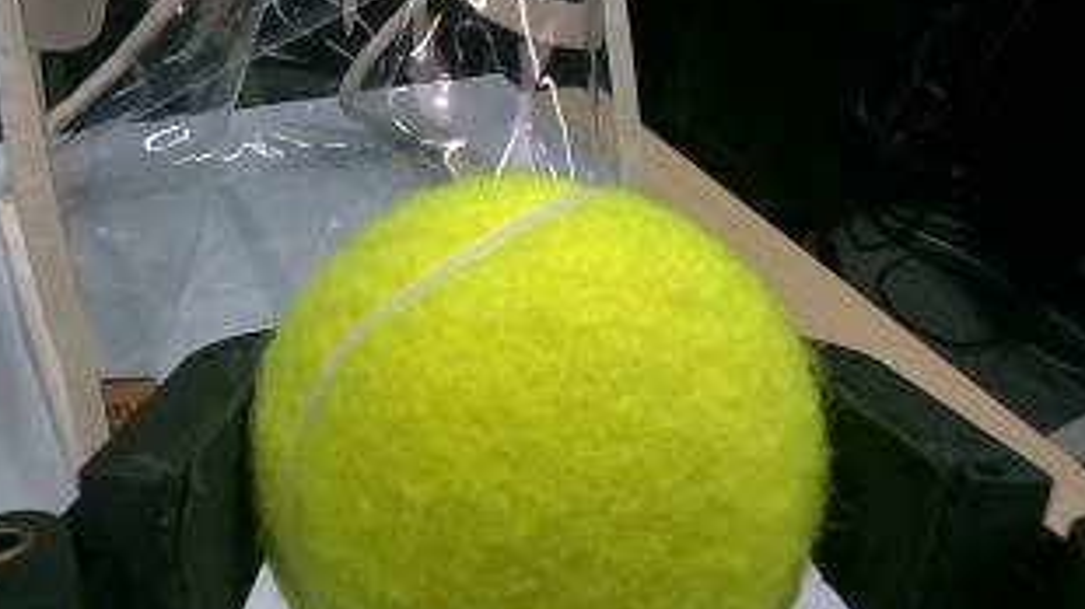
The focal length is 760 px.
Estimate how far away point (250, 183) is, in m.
0.427
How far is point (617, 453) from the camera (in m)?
0.066
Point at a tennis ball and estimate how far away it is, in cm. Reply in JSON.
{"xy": [533, 463], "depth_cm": 6.6}
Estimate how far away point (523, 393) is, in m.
0.066
